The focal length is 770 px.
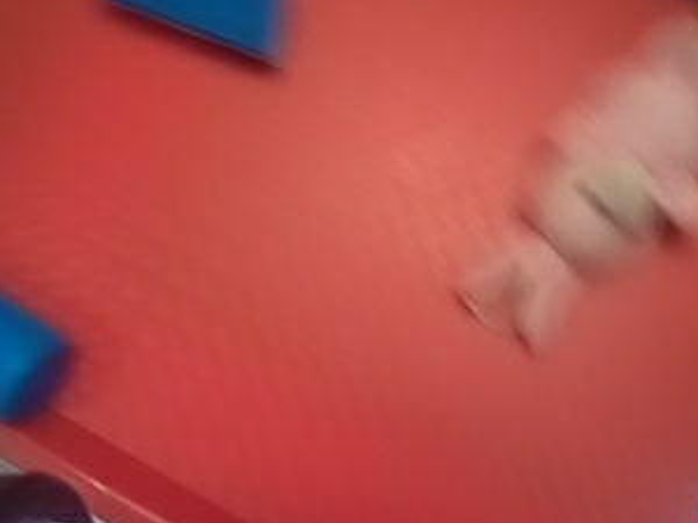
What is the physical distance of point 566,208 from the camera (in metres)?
0.236

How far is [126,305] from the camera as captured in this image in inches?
10.62

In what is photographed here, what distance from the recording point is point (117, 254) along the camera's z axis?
0.892 feet

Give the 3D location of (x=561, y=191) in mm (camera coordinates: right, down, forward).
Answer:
(66, -22, 237)

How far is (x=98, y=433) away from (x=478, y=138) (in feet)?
0.546

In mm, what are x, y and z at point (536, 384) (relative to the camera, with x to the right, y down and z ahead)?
(63, 42, 257)

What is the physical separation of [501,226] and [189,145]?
11.4 centimetres

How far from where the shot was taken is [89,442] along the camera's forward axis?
262mm

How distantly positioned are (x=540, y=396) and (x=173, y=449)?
12.6 centimetres

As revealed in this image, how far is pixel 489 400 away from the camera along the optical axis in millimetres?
258

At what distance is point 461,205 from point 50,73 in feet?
0.516

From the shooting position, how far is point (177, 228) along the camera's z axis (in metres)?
0.271

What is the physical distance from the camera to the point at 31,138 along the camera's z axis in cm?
27.8

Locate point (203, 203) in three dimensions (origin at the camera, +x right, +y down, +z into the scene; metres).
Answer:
(-0.051, -0.020, 0.271)

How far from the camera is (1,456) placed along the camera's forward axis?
26.1cm

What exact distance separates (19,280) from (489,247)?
0.166 m

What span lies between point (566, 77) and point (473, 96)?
3.4 centimetres

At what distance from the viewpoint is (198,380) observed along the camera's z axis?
0.870ft
